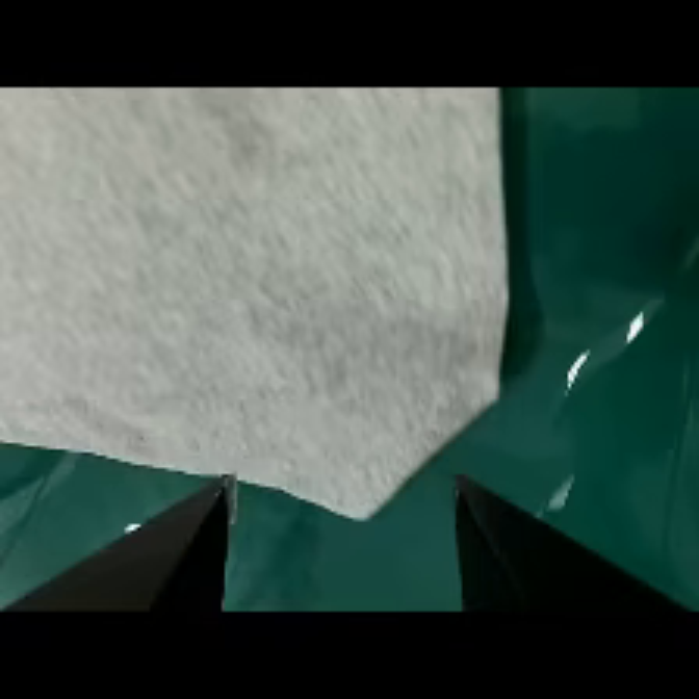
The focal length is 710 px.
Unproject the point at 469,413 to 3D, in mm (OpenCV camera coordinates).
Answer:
(54, 8, 231)

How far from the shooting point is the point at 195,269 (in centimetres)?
24.4

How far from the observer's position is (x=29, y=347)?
0.296 meters

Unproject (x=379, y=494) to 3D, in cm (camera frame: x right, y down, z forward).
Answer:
(2.8, 3.9, 26.4)

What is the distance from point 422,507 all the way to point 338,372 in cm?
6.0

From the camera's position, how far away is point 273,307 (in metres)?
0.240

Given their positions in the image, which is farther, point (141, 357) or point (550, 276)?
point (141, 357)

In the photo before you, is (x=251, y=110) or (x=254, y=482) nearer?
(x=251, y=110)

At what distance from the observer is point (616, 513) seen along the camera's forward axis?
0.229 m

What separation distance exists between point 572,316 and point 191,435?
0.153m

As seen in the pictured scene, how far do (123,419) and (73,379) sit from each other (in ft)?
0.087

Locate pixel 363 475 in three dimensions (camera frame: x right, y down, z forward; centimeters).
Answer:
(2.2, 3.2, 26.2)

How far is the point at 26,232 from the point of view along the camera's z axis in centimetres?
26.3

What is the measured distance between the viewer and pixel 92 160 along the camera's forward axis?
0.236m

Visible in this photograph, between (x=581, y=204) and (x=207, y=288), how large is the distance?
0.400 ft

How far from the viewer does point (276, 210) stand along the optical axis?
221 mm

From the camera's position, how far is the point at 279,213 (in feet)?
0.724

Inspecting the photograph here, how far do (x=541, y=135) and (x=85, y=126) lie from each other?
0.461 ft

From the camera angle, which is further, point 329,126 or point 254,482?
point 254,482

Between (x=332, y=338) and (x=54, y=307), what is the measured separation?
4.53 inches

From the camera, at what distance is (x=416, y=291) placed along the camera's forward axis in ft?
0.710
